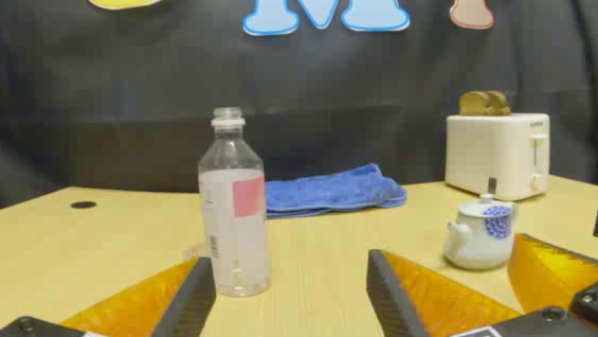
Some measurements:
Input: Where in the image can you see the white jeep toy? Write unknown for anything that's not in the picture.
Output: unknown
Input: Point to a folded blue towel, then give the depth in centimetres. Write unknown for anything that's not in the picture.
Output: <333, 190>, 63.3 cm
